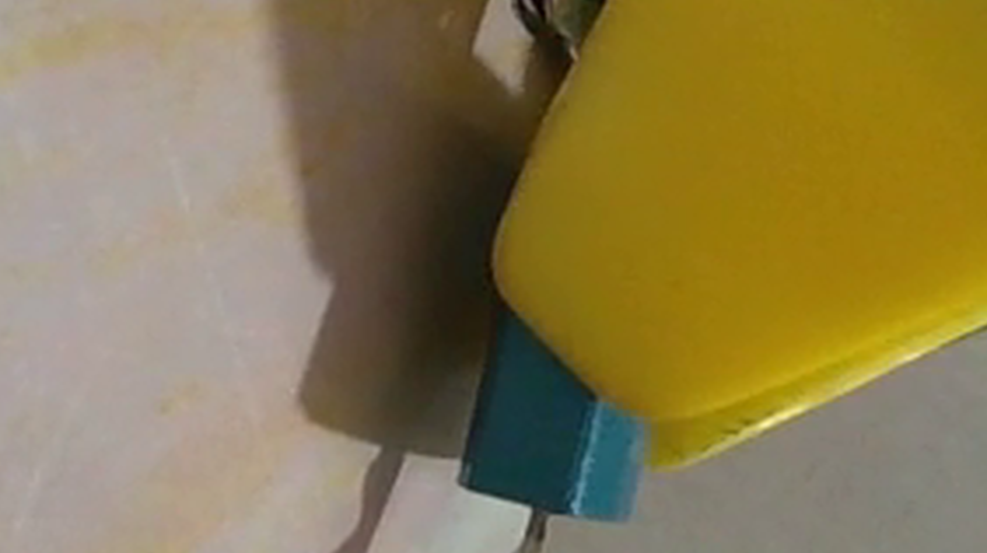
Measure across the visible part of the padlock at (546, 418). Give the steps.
Real size: about 1.0 cm
Opposite edges: (479, 400), (644, 446)
Apparent size = sqrt((644 - 479)^2 + (446 - 400)^2) = 171 px
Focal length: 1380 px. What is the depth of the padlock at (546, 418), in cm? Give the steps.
Distance = focal length * real size / apparent size = 1380 * 1.0 / 171 = 8.1 cm
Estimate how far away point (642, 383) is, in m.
0.07
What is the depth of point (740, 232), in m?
0.07
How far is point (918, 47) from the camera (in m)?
0.06
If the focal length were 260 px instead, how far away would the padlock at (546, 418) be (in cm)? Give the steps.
Distance = focal length * real size / apparent size = 260 * 1.0 / 171 = 1.5 cm
